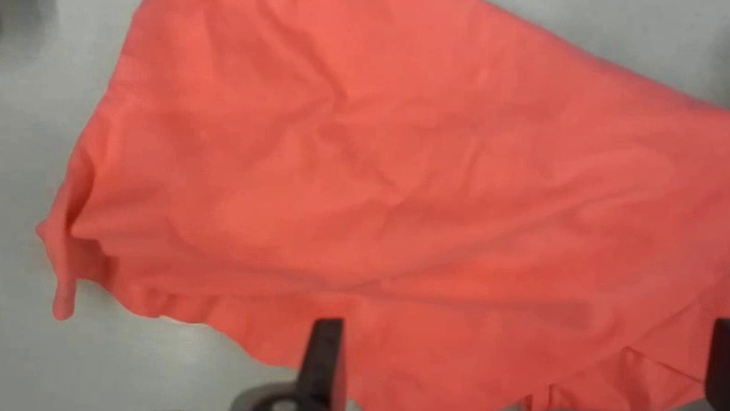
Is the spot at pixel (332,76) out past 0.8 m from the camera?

No.

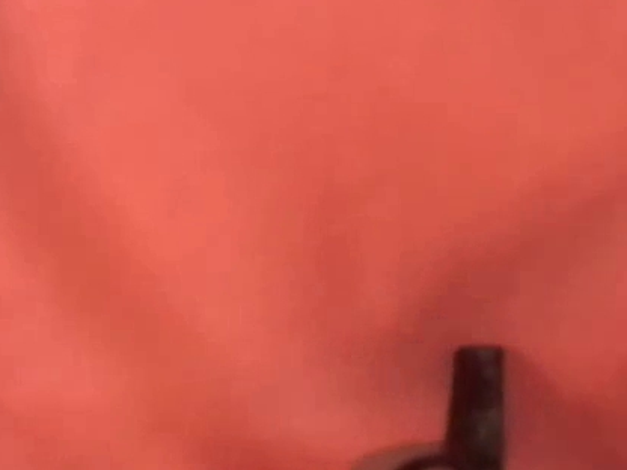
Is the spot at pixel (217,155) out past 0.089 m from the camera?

Yes.

